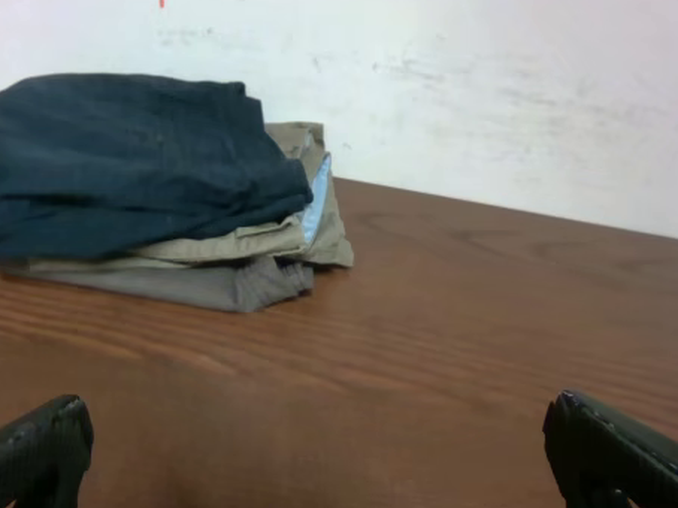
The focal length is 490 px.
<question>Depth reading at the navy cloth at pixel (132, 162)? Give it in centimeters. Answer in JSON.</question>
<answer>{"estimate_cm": 38.1}</answer>
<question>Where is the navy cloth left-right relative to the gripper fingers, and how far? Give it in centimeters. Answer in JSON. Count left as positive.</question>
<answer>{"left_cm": 14.8}</answer>
